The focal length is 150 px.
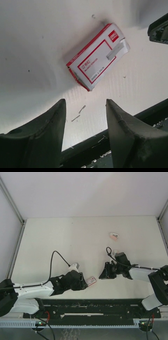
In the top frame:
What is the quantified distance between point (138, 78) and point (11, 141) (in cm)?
20.4

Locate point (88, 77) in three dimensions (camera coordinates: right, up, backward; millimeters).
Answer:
(5, 6, -159)

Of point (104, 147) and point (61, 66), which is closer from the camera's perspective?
point (61, 66)

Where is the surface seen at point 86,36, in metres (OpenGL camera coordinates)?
(0.003, 0.051, -0.164)

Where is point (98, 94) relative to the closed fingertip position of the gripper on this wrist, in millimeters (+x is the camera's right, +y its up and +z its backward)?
(17, 5, -43)

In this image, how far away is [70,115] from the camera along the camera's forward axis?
0.180 metres

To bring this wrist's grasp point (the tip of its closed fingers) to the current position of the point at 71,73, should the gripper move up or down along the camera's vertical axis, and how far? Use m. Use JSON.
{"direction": "up", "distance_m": 0.030}

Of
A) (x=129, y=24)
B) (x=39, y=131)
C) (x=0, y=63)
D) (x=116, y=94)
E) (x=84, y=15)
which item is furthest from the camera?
(x=116, y=94)

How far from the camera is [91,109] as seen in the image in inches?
7.56

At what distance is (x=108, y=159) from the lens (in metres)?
0.229

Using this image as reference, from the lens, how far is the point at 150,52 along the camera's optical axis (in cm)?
21.9

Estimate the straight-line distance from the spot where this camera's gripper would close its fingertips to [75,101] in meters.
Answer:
0.031

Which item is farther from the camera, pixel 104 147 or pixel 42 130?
pixel 104 147

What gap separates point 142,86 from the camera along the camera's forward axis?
0.754 ft

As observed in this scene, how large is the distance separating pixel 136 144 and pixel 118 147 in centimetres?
3.7

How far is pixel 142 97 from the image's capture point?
236 mm

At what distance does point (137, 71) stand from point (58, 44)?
12.3 cm

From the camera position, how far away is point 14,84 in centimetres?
14.0

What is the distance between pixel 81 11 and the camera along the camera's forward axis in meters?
0.154

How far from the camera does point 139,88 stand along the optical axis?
0.748 ft

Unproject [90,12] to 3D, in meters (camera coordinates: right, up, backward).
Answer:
(0.007, 0.075, -0.159)

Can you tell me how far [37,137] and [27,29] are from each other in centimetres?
10.3

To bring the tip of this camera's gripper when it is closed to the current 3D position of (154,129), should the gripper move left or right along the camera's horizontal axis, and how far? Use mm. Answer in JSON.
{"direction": "right", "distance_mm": 35}

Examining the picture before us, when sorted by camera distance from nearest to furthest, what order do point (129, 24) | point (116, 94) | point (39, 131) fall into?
point (39, 131) → point (129, 24) → point (116, 94)

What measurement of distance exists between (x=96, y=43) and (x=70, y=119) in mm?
92

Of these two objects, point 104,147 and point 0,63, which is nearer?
point 0,63

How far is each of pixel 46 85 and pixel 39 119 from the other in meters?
0.064
